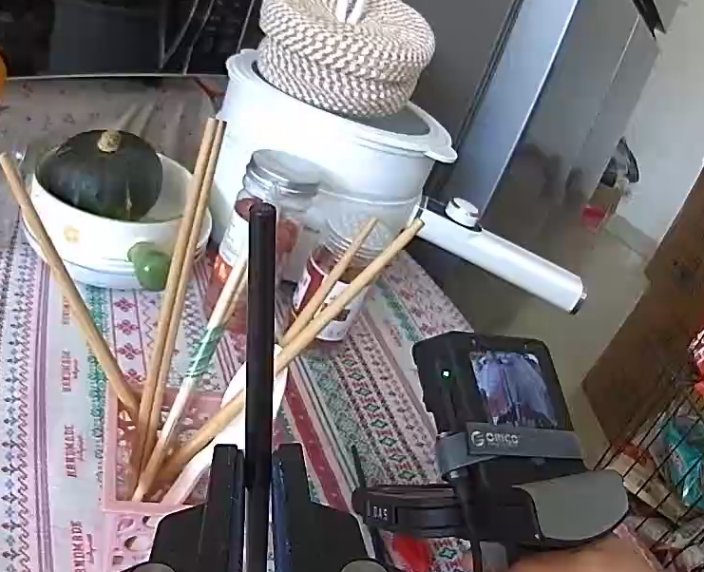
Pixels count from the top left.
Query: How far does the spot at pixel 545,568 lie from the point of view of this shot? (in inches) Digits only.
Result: 9.2
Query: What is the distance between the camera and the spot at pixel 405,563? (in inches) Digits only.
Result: 14.1
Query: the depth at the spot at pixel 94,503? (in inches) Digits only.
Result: 12.1
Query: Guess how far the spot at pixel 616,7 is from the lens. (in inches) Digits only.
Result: 30.3
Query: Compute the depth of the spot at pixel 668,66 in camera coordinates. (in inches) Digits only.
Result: 106.7
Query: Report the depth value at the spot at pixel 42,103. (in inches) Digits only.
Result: 21.8
